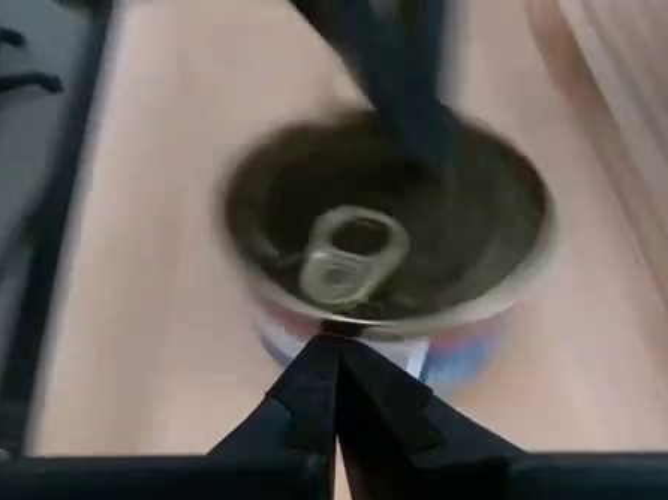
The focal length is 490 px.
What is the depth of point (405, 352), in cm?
11.0
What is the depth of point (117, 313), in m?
0.195
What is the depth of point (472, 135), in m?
0.134
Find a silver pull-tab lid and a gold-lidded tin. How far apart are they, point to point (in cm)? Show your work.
Silver pull-tab lid: pixel (355, 252), depth: about 12.1 cm
Gold-lidded tin: pixel (396, 249), depth: about 12.1 cm
Difference in the image plane: about 1.0 cm
Depth difference = 12.1 - 12.1 = 0.0 cm
Straight-line distance = sqrt(difference in the image plane^2 + depth difference^2) = sqrt(1.0^2 + 0.0^2) = 1.0 cm
